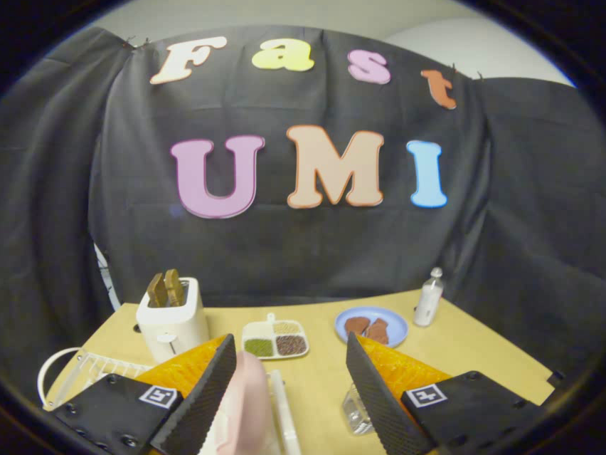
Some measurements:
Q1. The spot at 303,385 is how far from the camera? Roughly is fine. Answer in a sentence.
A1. In camera coordinates, the spot at 303,385 has a depth of 36 centimetres.

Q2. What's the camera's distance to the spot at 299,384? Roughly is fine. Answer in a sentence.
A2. From the viewpoint of this photo, the spot at 299,384 is 36 centimetres away.

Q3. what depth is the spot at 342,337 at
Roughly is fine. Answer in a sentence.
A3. Looking through the camera, the spot at 342,337 is about 51 centimetres away.

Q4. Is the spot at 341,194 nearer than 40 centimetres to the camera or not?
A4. No

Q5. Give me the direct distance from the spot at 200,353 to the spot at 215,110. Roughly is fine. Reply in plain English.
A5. Straight-line distance, the spot at 200,353 to the spot at 215,110: 83 centimetres.

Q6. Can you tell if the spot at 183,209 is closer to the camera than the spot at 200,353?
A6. No

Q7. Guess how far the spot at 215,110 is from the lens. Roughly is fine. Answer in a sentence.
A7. The spot at 215,110 lies at roughly 67 centimetres from the camera.

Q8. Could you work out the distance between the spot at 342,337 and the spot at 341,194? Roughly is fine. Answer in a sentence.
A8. The actual distance between the spot at 342,337 and the spot at 341,194 is close to 55 centimetres.

